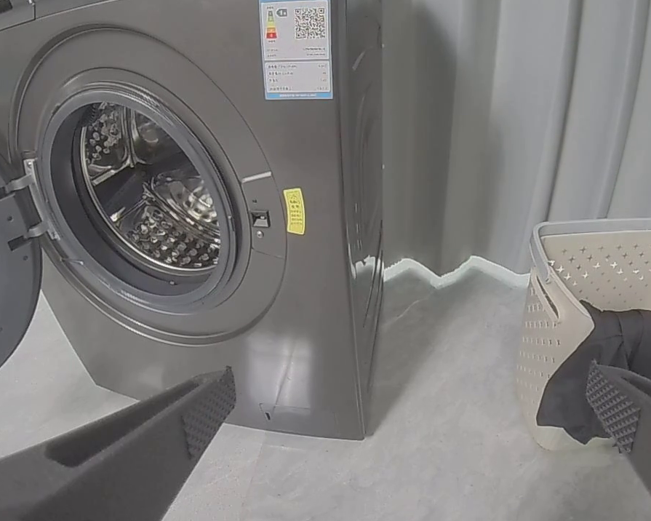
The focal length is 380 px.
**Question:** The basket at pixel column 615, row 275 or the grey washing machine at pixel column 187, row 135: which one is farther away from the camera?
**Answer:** the basket

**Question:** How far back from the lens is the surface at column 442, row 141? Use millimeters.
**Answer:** 833mm

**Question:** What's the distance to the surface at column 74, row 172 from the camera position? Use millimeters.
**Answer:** 546mm

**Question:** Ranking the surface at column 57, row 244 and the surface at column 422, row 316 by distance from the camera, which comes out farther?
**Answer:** the surface at column 422, row 316

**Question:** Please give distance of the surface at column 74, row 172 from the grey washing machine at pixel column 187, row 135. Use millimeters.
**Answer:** 284mm

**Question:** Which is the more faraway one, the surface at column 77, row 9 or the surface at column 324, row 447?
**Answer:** the surface at column 324, row 447

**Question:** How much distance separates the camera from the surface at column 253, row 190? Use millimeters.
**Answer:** 420mm

